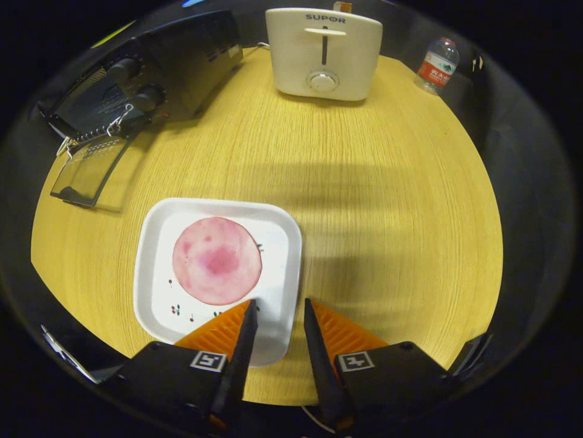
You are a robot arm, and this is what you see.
is the food slice near (217, 260) further away than 60 mm from cam
Yes or no? -> Yes
Which one is more in the foreground, the spot at (426, 311) or the spot at (215, 350)? -> I'd say the spot at (215, 350).
How far is it from the food slice near (217, 260) over to the plate near (158, 303)? -> Around 87 mm, point to point.
How far is the spot at (215, 350) located from the spot at (405, 180)? -> 213 mm or so.
how far between the spot at (300, 291) and the spot at (149, 146) -> My estimate is 292 mm.
